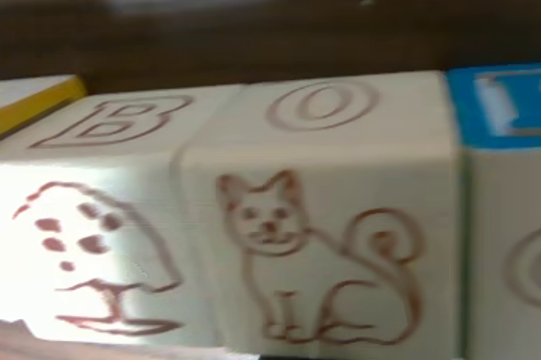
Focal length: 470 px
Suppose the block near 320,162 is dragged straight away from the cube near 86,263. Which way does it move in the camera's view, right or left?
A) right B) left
A)
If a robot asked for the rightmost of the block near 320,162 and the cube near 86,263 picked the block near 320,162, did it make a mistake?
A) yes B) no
B)
